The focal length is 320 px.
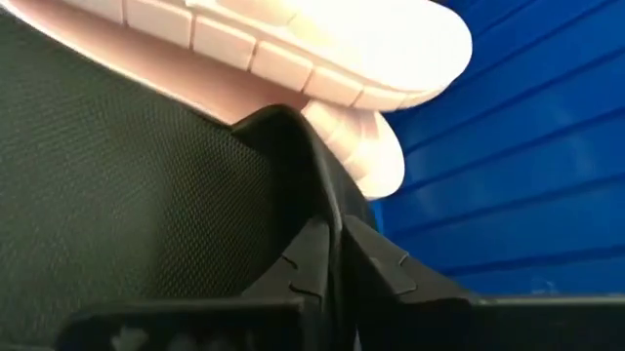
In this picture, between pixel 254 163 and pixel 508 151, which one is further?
pixel 508 151

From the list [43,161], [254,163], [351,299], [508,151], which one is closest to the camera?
[351,299]

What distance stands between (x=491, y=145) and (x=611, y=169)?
57 mm

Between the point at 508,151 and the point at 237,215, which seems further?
the point at 508,151

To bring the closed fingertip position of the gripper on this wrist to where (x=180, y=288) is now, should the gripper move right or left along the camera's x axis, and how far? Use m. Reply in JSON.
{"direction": "left", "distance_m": 0.059}

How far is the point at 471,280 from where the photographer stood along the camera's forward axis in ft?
0.60

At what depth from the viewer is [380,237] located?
8.5 cm

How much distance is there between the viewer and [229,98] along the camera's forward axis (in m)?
0.15

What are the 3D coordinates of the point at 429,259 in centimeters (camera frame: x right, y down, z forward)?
(7.7, 5.6, 20.6)

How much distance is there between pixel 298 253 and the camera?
76 mm

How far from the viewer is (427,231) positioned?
0.695ft

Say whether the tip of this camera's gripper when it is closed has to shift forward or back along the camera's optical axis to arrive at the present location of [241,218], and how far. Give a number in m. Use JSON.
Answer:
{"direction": "forward", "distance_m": 0.030}

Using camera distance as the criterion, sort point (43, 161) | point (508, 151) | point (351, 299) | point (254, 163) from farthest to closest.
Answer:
1. point (508, 151)
2. point (254, 163)
3. point (43, 161)
4. point (351, 299)

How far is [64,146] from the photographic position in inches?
4.65

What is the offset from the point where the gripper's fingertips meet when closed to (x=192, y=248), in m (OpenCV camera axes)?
(-0.057, 0.011, 0.017)

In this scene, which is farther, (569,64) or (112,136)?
(569,64)

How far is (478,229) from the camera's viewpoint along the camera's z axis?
7.38 inches

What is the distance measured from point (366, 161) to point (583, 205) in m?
0.11

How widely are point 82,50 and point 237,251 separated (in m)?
0.10

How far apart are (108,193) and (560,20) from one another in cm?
25.0

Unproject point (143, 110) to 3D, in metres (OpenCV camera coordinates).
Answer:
(-0.071, -0.027, 0.135)

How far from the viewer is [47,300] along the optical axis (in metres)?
0.10

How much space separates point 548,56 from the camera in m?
0.18

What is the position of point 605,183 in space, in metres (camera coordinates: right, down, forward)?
(0.139, 0.005, 0.149)

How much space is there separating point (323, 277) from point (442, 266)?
159 mm

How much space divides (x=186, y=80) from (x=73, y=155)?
0.175 feet

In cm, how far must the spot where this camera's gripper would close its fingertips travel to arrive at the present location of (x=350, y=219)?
1.2
